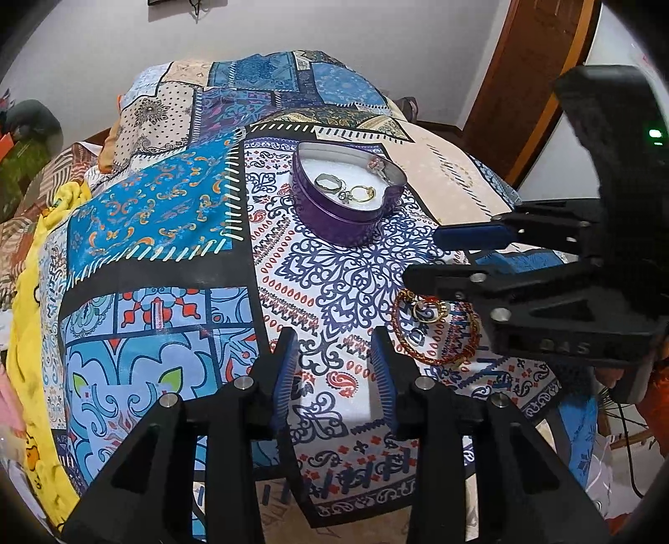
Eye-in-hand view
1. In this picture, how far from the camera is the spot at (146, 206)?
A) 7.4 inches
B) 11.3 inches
A) 7.4 inches
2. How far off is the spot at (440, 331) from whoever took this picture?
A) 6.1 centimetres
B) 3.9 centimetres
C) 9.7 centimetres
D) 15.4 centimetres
D) 15.4 centimetres
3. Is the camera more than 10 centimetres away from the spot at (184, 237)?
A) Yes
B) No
A) Yes
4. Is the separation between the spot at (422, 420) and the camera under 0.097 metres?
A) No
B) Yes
B) Yes
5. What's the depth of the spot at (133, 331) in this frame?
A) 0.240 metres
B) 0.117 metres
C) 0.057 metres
B) 0.117 metres
